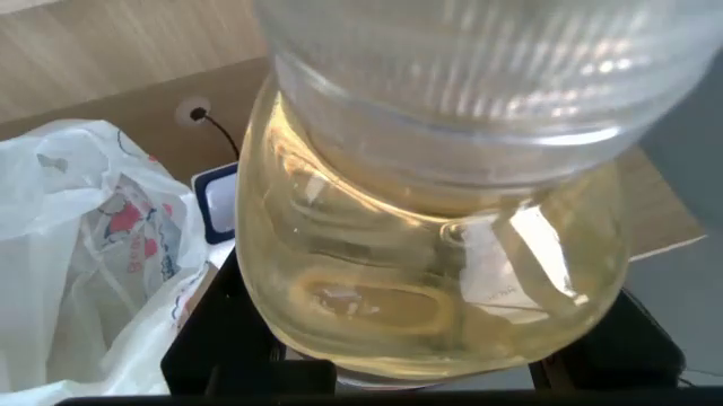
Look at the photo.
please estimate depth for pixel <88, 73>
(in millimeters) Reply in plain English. About 459 millimetres.
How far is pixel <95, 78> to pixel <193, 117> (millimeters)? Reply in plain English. Close to 122 millimetres.
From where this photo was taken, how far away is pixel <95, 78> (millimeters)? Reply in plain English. 466 millimetres, roughly.
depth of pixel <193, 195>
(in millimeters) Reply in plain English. 432 millimetres from the camera.
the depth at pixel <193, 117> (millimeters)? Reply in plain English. Looks like 511 millimetres.
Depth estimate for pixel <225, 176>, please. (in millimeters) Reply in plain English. 461 millimetres or so.
